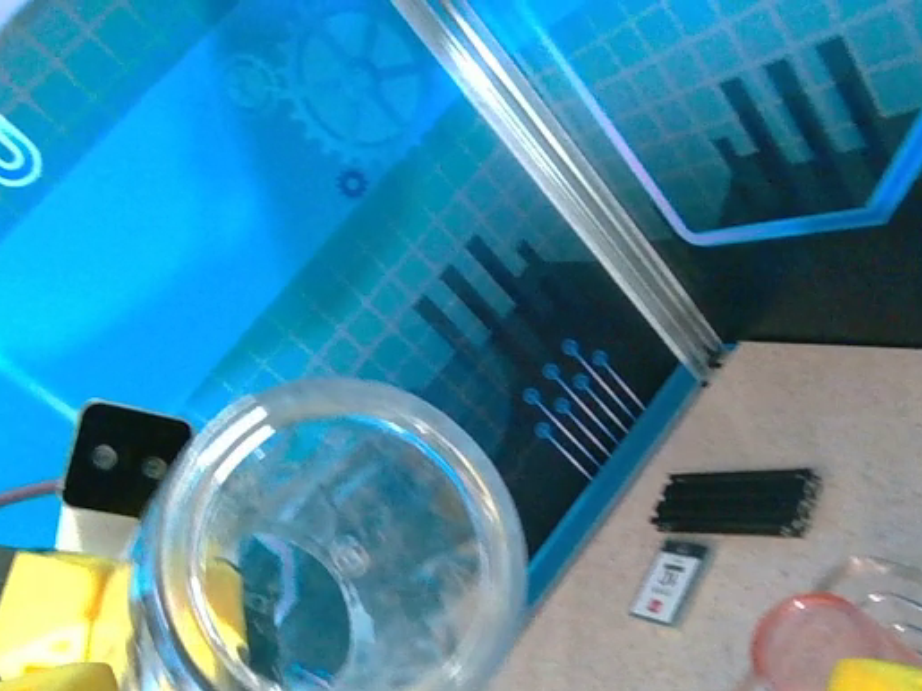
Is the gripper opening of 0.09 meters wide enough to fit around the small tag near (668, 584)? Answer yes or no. Yes.
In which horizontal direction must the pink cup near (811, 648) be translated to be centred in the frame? Left.
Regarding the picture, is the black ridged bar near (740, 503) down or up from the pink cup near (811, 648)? Up.
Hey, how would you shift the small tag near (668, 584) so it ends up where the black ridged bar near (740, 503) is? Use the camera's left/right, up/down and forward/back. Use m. Right: 0.064 meters, up: 0.073 meters, back: 0.003 meters.
